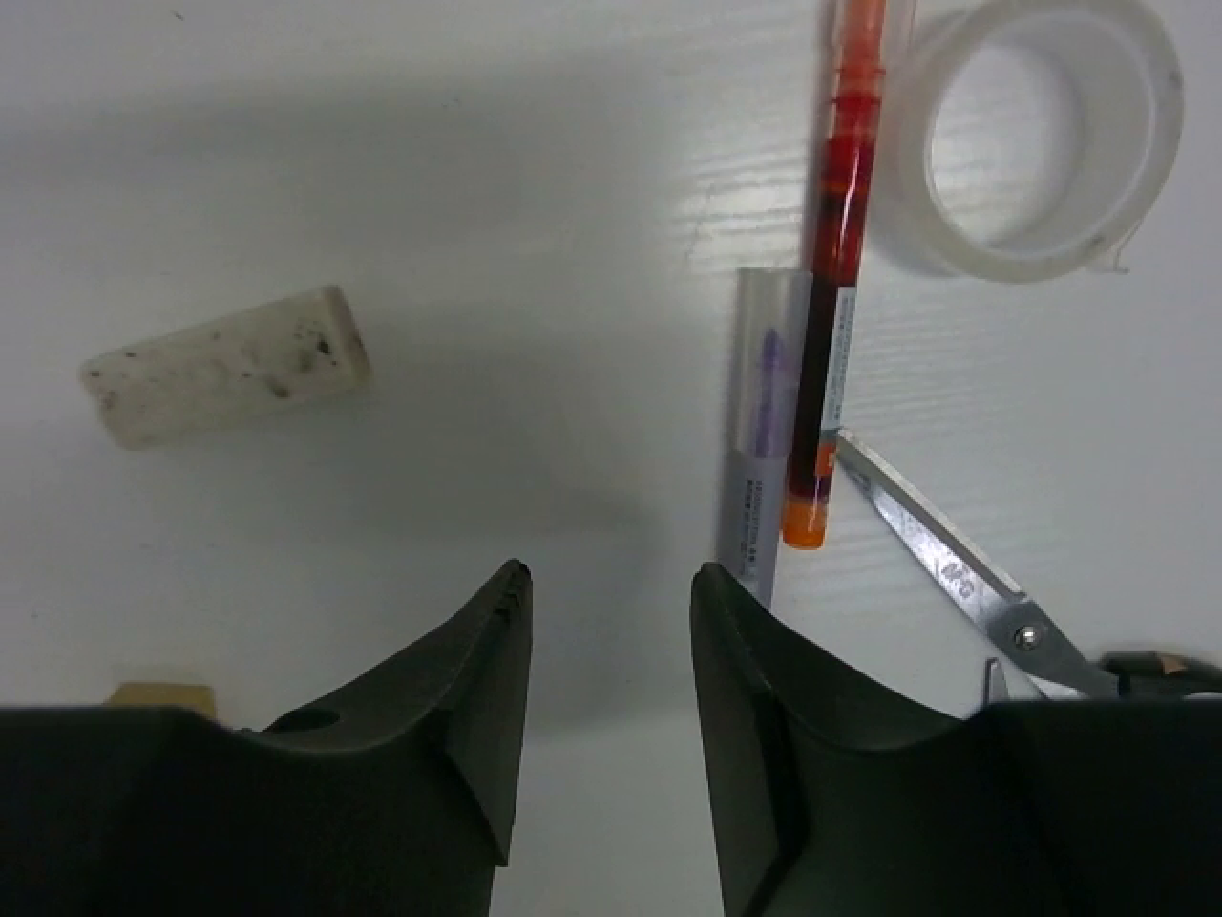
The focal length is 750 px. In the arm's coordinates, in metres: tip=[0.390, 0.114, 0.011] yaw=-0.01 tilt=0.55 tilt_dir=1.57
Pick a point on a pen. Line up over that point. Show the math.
Pen: pixel (774, 297)
Spot straight below the gripper: (611, 530)
Error right in the image ≈ 0.034 m
Error up in the image ≈ 0.053 m
Image right, in the arm's axes = (cos(yaw), sin(yaw)) = (cos(-0.01), sin(-0.01)) = (1.000, -0.010)
Image up, in the arm's axes = (-sin(yaw), cos(yaw)) = (0.010, 1.000)
Move = error right · image right + error up · image up = 0.034 · (1.000, -0.010) + 0.053 · (0.010, 1.000) = (0.035, 0.053) m
Goal = tip + move = (0.390, 0.114) + (0.035, 0.053) = (0.425, 0.167) m
Length of the move = √(0.035² + 0.053²) = 0.064 m
Already lined up (within 0.02 m)? 0.064 ≥ 0.02, so no
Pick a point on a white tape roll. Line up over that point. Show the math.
White tape roll: pixel (1114, 48)
Spot straight below the gripper: (611, 530)
Error right in the image ≈ 0.090 m
Error up in the image ≈ 0.097 m
Image right, in the arm's axes = (cos(yaw), sin(yaw)) = (cos(-0.01), sin(-0.01)) = (1.000, -0.010)
Image up, in the arm's axes = (-sin(yaw), cos(yaw)) = (0.010, 1.000)
Move = error right · image right + error up · image up = 0.090 · (1.000, -0.010) + 0.097 · (0.010, 1.000) = (0.091, 0.096) m
Goal = tip + move = (0.390, 0.114) + (0.091, 0.096) = (0.481, 0.210) m
Length of the move = √(0.091² + 0.096²) = 0.132 m
Already lined up (within 0.02 m)? 0.132 ≥ 0.02, so no
